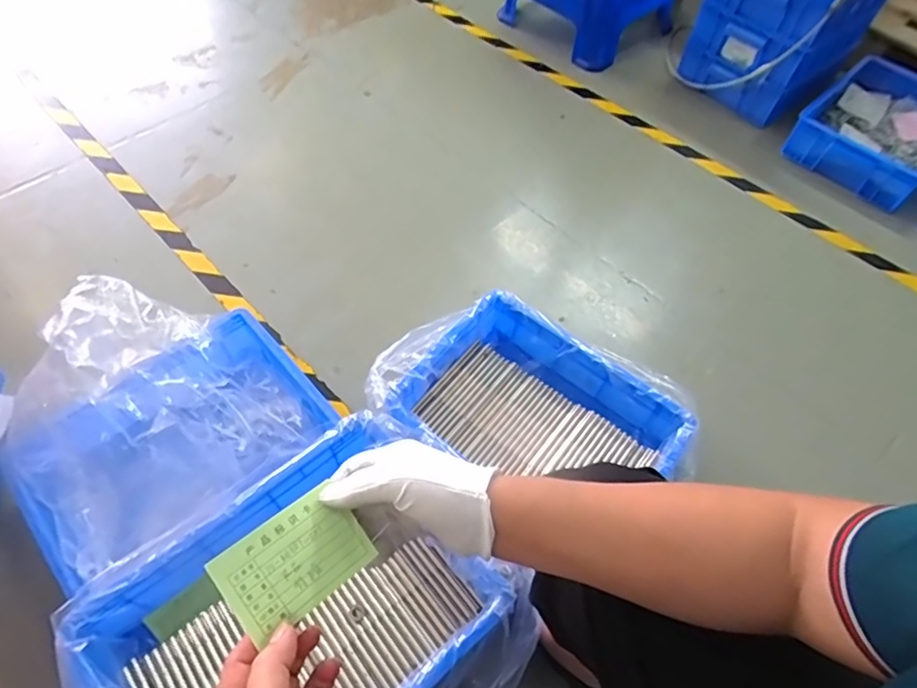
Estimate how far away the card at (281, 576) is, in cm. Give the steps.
Endpoints: (227, 606), (355, 517)
Physical span ≈ 10.5 cm
Span in the image = √((355 - 227)² + (606 - 517)²) = 156 px
Focal length ≈ 560 px
Depth = focal length · physical span / span in the image = 560 · 10.5 / 156 = 37.7 cm
